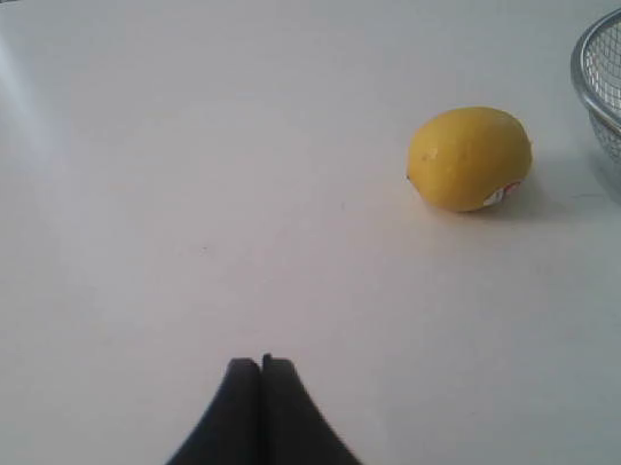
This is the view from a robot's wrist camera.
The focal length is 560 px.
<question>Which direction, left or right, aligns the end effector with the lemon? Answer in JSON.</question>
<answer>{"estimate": "right"}</answer>
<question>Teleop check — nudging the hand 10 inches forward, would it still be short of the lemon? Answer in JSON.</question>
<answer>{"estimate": false}</answer>
